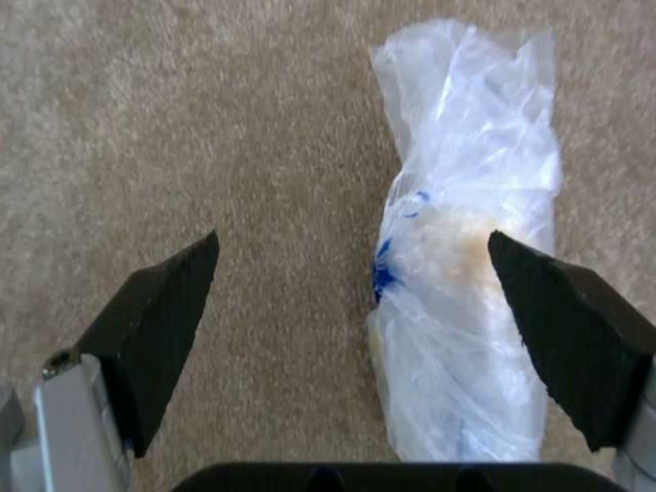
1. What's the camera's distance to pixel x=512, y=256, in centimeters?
11.3 cm
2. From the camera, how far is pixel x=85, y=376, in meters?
0.063 m
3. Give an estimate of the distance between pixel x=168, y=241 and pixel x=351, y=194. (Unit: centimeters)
11.1 cm
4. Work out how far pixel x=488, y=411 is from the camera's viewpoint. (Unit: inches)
5.2 in
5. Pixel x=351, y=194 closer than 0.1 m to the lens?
no
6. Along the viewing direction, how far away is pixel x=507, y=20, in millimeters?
213 mm
